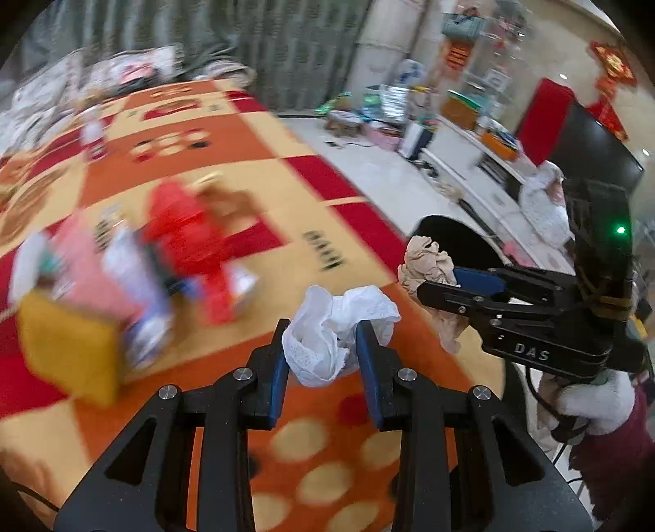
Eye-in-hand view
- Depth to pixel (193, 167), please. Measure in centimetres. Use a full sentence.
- Seen from the camera, pixel (193, 167) lies at a depth of 31.9 cm.
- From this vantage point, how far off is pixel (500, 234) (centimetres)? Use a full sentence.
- From the viewpoint of this photo, pixel (500, 234) is 133.0 cm away.
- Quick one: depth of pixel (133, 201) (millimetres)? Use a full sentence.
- The camera is separated from pixel (133, 201) by 253 mm.
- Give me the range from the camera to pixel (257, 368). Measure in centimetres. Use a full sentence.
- The camera is separated from pixel (257, 368) by 8.3 cm.
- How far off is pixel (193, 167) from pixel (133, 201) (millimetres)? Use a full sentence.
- The distance of pixel (133, 201) from pixel (193, 167) is about 107 mm.
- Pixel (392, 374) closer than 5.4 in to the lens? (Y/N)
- Y.
